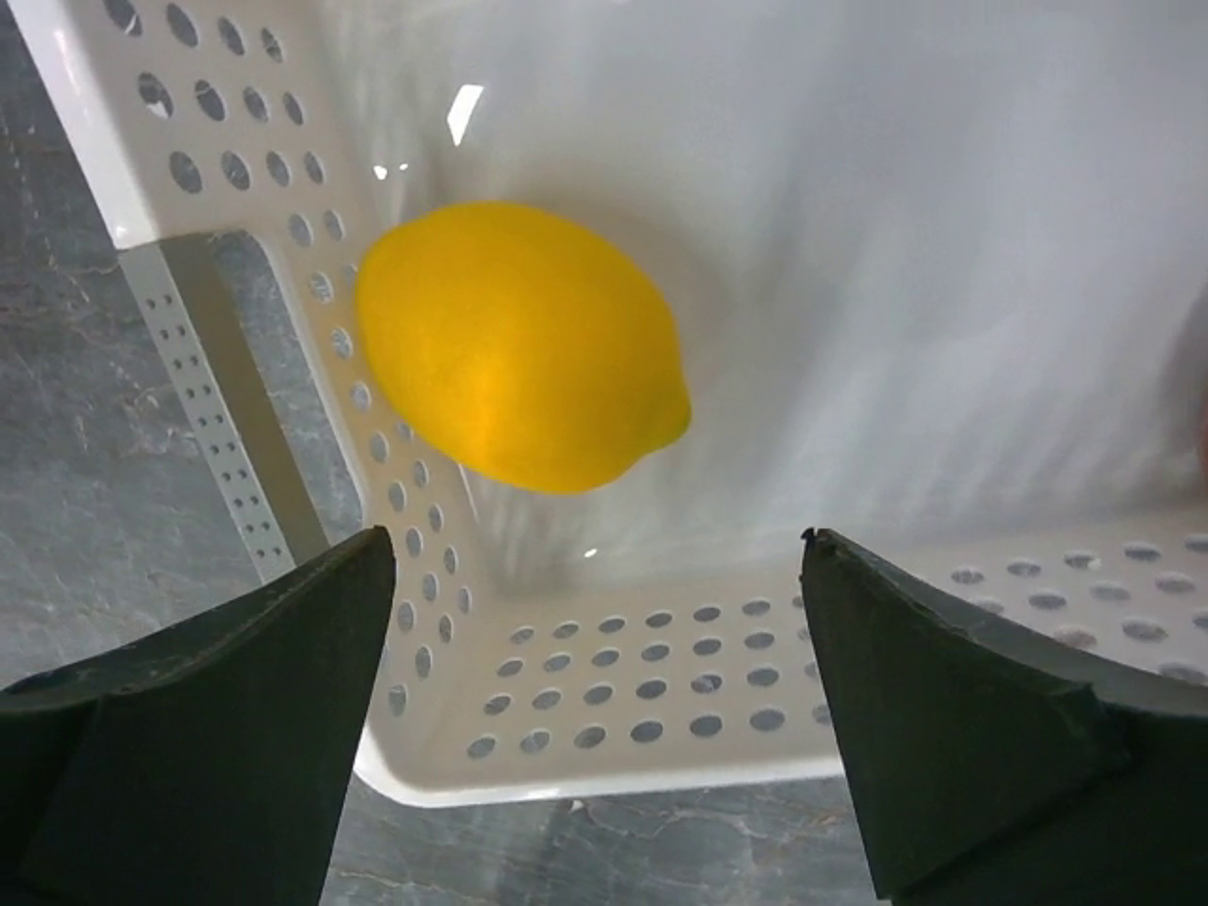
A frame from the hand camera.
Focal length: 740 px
- Grasp planning: width of the yellow lemon in centimeters? Digits only.
= 7.2
- In three-dimensional space, how far apart are the yellow lemon seen at (514,348) and the white basket seen at (623,738) in centimeters? Digits only.
= 9.9
